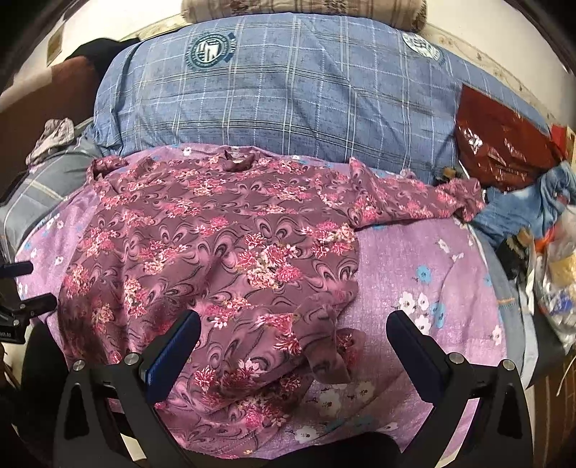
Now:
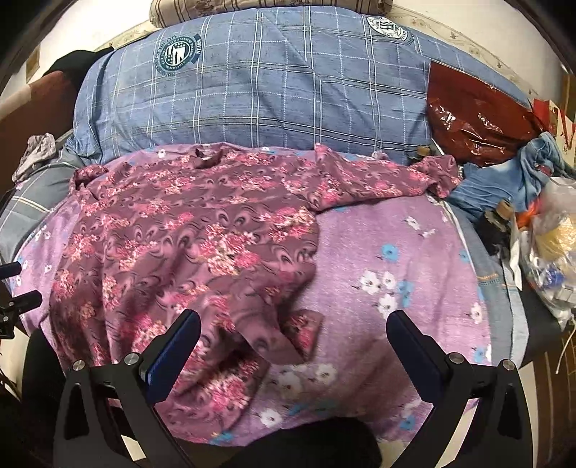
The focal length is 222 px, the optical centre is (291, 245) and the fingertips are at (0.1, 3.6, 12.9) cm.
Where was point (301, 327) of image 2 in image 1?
[347, 347]
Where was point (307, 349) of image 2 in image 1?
[353, 368]
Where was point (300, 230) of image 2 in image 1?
[341, 247]
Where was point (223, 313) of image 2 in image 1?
[283, 335]
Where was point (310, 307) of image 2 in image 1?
[353, 326]
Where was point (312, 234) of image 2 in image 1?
[353, 252]
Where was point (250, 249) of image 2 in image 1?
[292, 263]
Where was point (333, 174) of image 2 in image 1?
[370, 191]
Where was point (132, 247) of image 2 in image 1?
[158, 248]
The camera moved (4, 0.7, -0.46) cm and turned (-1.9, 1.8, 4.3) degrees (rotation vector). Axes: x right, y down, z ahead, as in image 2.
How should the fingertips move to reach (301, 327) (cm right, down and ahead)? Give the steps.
In image 1: (347, 347)
Lens distortion: too large to triangulate
Estimated depth ≈ 18.1 cm
Right of the camera ≈ 0.9 cm
Down from the camera ≈ 7.0 cm
From the fingertips = (right, down, depth) − fingertips = (0.9, 7.0, 18.1) − (0.1, 3.6, 12.9) = (0.8, 3.4, 5.2) cm
Is that point where the fingertips would close? no
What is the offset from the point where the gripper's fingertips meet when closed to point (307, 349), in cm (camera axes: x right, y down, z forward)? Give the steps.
In image 1: (353, 368)
Lens distortion: too large to triangulate
Estimated depth ≈ 16.9 cm
Right of the camera ≈ 1.3 cm
Down from the camera ≈ 8.6 cm
From the fingertips = (right, down, depth) − fingertips = (1.3, 8.6, 16.9) − (0.1, 3.6, 12.9) = (1.2, 5.0, 4.0) cm
Is that point where the fingertips would close? no
